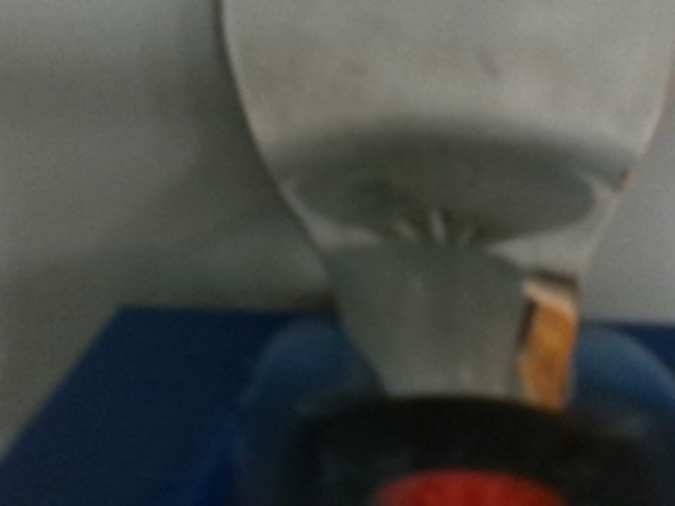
### Guess how far point (202, 84) is from the lens.
A. 9 cm
B. 1 cm
C. 3 cm
D. 5 cm
A.

### Guess how far the metal spatula at pixel (451, 54) is from the lens.
A. 12 cm
B. 8 cm
C. 5 cm
B.

### Guess how far point (235, 116) is from the lens.
A. 20 cm
B. 9 cm
C. 13 cm
B.

